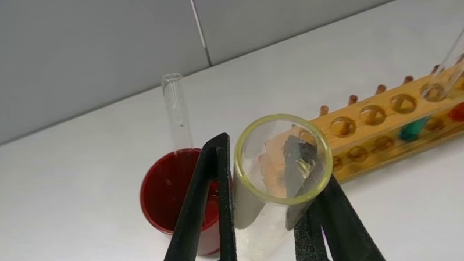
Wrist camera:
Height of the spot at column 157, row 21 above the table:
10 cm
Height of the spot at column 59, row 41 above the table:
12 cm
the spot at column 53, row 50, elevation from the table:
11 cm
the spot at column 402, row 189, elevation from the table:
0 cm
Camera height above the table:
38 cm
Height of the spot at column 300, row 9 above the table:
4 cm
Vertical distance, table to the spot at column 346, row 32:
0 cm
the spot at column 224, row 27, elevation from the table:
6 cm
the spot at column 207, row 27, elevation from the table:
7 cm
